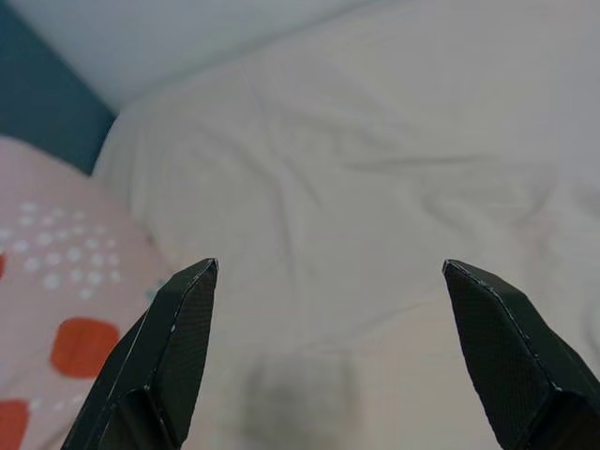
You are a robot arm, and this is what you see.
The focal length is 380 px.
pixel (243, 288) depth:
46.6 centimeters
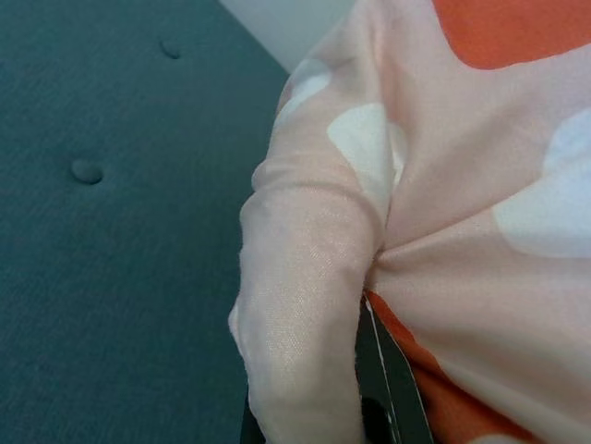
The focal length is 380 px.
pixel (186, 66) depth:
39.9 centimeters
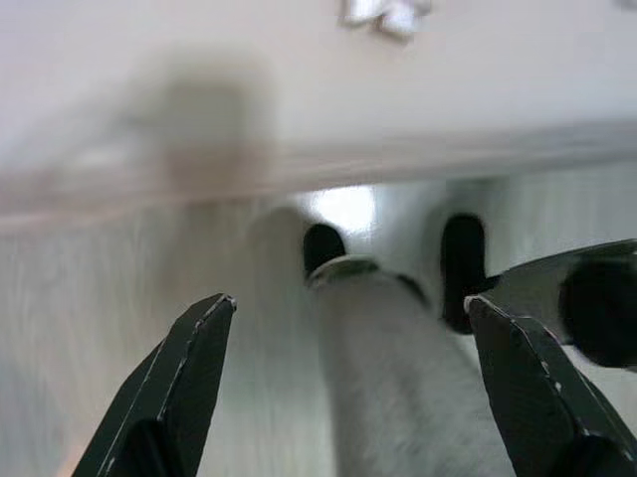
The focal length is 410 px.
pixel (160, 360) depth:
7.7 centimeters
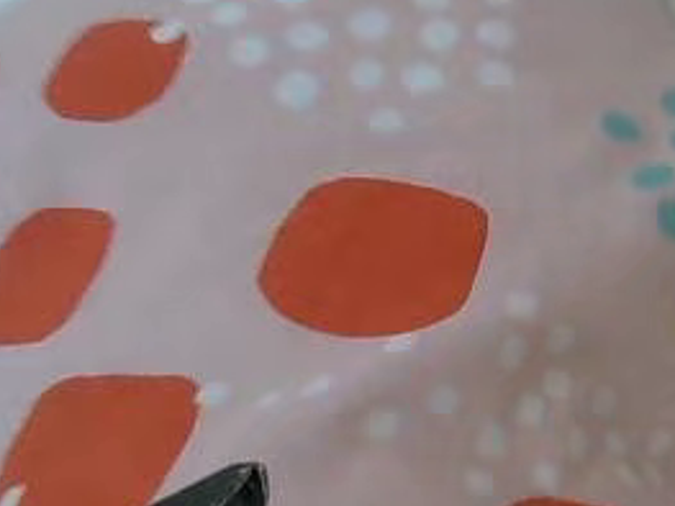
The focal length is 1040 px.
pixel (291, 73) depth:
33.0 centimeters
